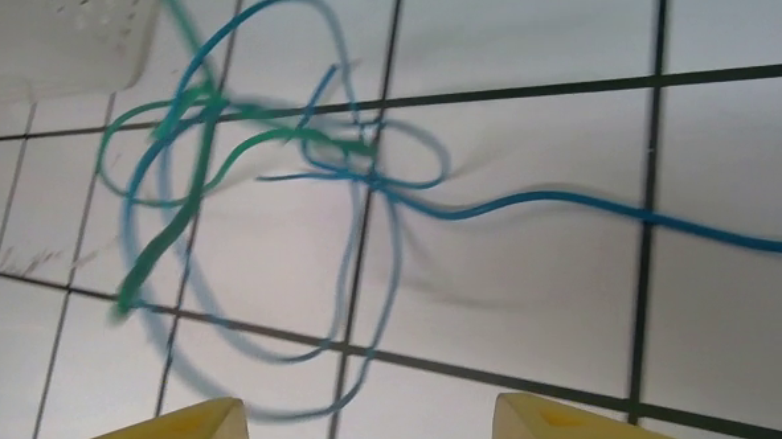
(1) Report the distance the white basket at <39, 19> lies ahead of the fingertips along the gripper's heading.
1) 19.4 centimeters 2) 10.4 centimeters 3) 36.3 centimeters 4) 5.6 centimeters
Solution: 1)
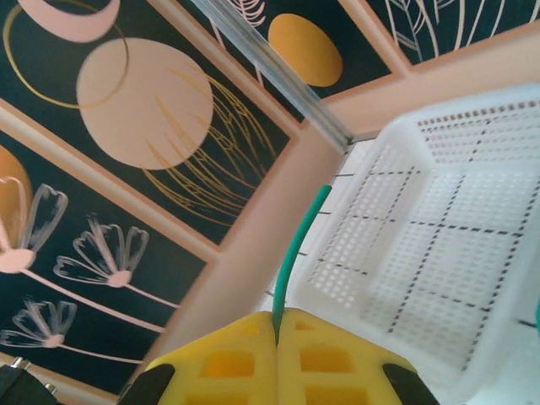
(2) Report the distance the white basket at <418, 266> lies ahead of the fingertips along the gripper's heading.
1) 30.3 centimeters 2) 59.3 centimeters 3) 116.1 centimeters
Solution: 1)
